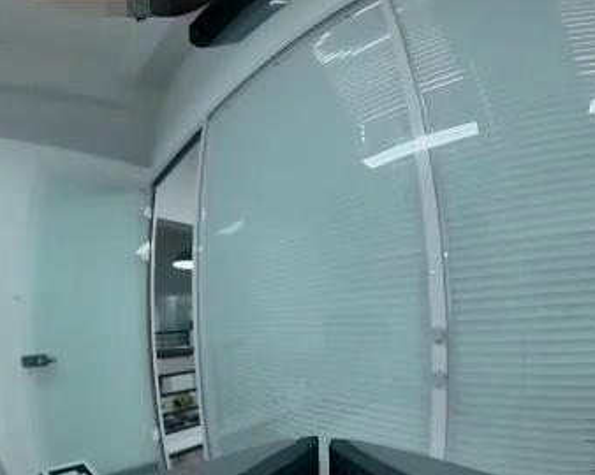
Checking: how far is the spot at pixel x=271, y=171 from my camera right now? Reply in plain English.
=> Relative to the camera, the spot at pixel x=271, y=171 sits at a depth of 1.03 m.
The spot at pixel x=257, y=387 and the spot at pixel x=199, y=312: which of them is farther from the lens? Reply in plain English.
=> Between the spot at pixel x=257, y=387 and the spot at pixel x=199, y=312, the greater distance from the camera belongs to the spot at pixel x=199, y=312.
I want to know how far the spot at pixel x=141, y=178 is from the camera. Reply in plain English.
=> From where the picture was taken, the spot at pixel x=141, y=178 is about 2.13 m away.
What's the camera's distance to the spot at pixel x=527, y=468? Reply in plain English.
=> The estimated depth of the spot at pixel x=527, y=468 from the camera is 0.28 m.
